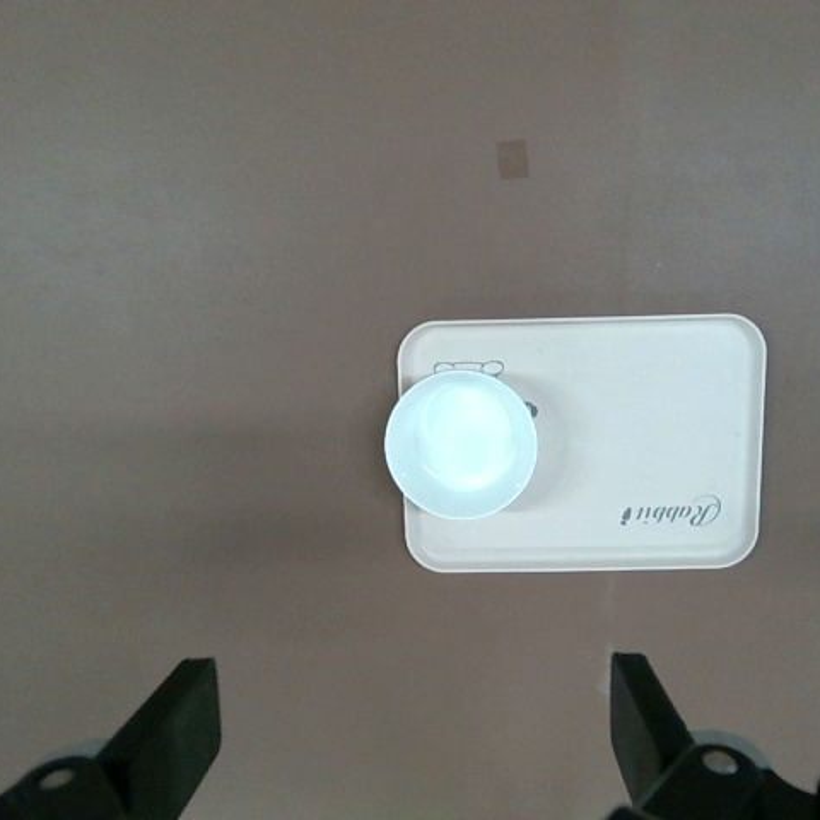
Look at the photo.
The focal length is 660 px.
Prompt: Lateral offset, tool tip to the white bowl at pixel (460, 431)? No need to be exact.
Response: Right: 0.01m.

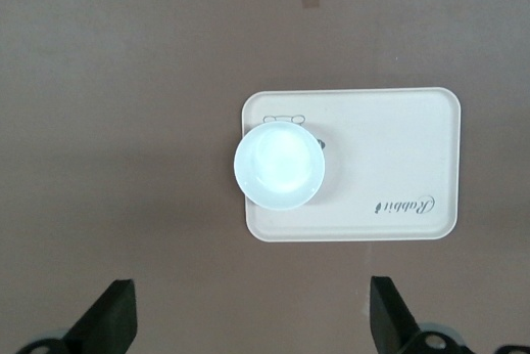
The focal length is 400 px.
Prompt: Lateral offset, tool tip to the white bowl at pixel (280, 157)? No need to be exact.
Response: Right: 0.01m.

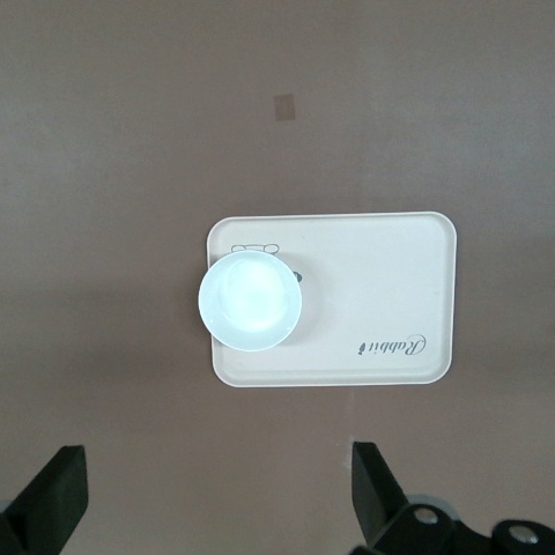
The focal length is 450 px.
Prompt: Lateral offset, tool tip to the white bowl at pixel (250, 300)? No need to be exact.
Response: Right: 0.01m.

